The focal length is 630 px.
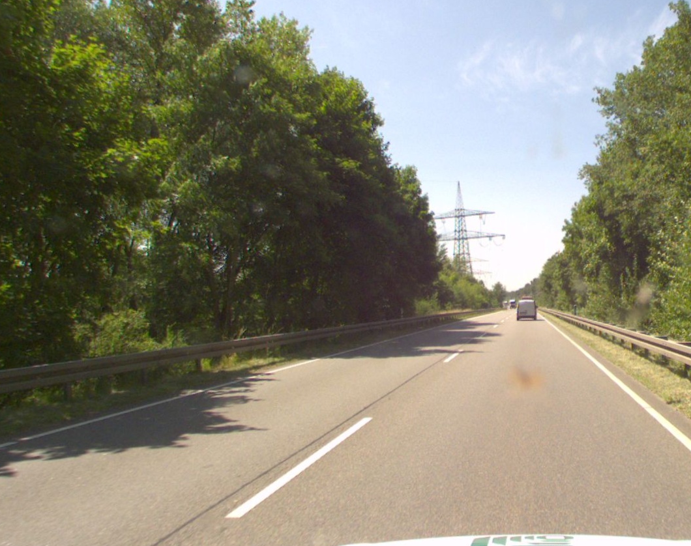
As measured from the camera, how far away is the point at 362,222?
94.9ft

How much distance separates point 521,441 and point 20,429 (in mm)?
6487

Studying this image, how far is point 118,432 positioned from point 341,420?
268 centimetres

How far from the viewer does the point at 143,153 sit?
1737 cm

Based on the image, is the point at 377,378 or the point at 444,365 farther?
the point at 444,365

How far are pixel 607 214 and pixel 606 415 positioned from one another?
823 inches

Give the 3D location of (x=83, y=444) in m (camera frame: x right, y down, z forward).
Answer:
(-2.83, 1.95, 8.21)

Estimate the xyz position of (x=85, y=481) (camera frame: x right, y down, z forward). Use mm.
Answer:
(-2159, 1825, 6291)

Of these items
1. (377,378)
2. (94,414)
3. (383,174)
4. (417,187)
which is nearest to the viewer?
(94,414)

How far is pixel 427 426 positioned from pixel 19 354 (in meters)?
8.65

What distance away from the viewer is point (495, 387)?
35.8 ft

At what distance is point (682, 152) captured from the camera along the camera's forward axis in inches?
682

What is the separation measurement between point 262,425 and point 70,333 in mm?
7967

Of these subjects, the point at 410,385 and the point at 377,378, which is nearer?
the point at 410,385

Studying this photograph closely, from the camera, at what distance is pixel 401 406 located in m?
9.43

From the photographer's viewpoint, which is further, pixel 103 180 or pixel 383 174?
pixel 383 174

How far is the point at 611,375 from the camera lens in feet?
38.8

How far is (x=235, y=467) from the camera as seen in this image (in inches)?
253

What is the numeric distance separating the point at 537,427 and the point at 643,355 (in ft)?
27.8

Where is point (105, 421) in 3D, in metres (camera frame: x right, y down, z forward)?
(-3.11, 2.04, 9.80)

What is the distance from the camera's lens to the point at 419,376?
43.8 feet

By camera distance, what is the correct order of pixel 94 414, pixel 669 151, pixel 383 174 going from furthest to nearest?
1. pixel 383 174
2. pixel 669 151
3. pixel 94 414

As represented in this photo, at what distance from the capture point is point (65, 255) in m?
15.3
